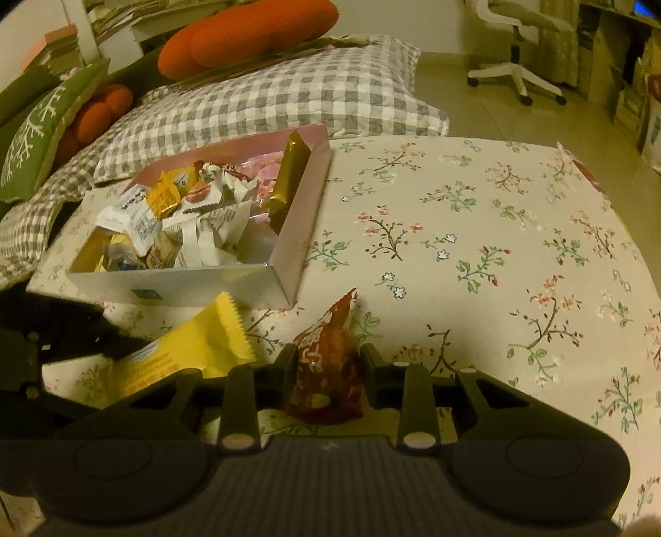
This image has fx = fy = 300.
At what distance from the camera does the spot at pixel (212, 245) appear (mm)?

roughly 195 millimeters

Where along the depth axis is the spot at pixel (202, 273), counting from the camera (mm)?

roughly 187 millimeters

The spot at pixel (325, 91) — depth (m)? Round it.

roughly 0.34 meters

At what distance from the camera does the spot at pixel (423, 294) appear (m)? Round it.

roughly 0.20 meters

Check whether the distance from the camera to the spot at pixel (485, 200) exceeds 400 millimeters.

no

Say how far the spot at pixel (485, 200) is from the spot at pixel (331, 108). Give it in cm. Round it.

roughly 22 centimeters

